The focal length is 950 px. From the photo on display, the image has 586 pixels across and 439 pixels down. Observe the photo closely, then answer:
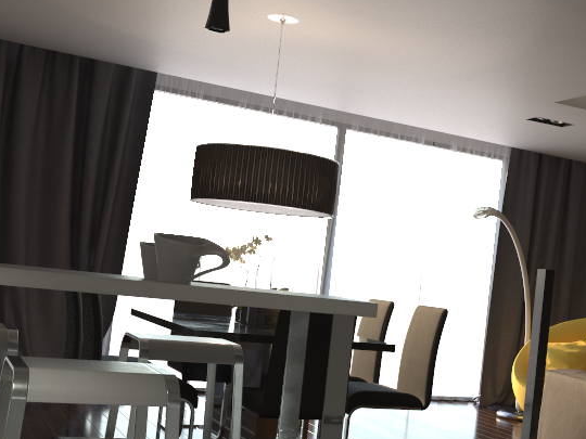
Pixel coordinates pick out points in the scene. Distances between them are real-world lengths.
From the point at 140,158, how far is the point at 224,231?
3.10 feet

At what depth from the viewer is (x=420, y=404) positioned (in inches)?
202

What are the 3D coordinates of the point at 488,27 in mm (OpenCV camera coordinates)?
(1056, -1038, 5106)

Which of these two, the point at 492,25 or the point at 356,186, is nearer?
the point at 492,25

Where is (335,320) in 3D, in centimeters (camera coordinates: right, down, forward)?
(12, 27, 260)

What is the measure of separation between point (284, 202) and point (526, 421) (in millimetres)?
2213

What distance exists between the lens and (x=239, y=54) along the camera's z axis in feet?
21.6

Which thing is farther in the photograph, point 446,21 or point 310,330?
point 446,21

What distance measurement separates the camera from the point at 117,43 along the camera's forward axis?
674 centimetres

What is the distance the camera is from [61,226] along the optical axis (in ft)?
24.6

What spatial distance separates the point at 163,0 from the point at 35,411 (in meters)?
2.85

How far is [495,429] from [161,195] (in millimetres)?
3320

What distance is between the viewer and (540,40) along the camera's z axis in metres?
5.21

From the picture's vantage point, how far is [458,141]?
30.4 ft

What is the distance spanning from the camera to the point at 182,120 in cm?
812

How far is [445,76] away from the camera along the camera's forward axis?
6382 mm

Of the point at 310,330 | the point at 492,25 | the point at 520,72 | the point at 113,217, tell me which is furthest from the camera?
the point at 113,217

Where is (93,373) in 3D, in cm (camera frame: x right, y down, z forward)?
(-43, 33, 213)

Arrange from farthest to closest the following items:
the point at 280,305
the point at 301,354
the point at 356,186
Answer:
1. the point at 356,186
2. the point at 301,354
3. the point at 280,305

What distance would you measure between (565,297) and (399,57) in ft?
14.0

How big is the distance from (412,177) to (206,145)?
4067 millimetres

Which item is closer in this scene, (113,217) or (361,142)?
(113,217)

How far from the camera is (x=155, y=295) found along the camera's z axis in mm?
2448
